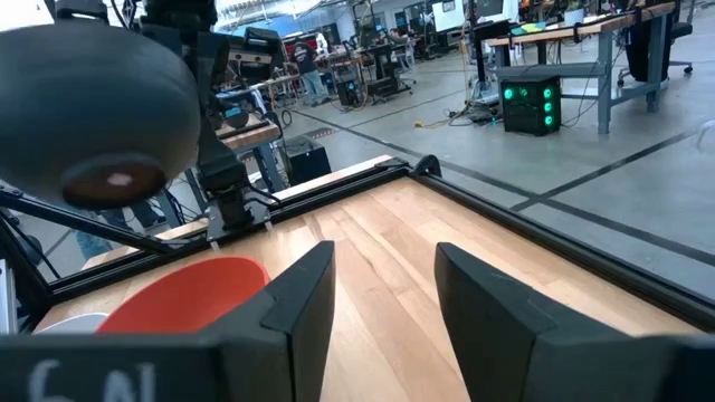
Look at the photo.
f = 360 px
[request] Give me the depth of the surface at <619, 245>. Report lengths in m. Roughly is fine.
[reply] 1.7m.
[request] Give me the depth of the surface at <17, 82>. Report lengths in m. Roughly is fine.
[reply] 0.2m.
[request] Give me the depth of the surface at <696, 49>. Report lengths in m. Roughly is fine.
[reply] 4.2m.
